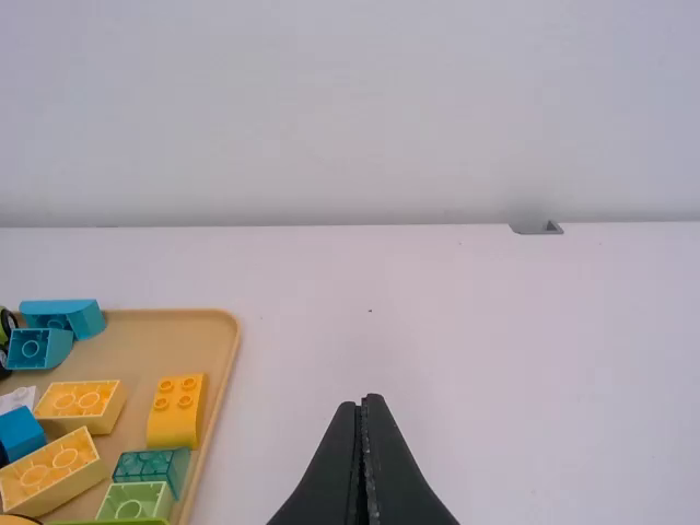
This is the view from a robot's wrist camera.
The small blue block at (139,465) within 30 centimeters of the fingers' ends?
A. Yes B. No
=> A. Yes
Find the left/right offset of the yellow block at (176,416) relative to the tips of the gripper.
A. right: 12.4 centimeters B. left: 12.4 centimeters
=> B. left: 12.4 centimeters
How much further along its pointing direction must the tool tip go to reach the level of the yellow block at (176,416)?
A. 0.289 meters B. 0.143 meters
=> B. 0.143 meters
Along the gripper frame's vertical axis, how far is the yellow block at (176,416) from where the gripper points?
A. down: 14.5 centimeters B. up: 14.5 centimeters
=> A. down: 14.5 centimeters
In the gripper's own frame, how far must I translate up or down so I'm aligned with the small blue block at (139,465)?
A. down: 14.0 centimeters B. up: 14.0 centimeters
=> A. down: 14.0 centimeters
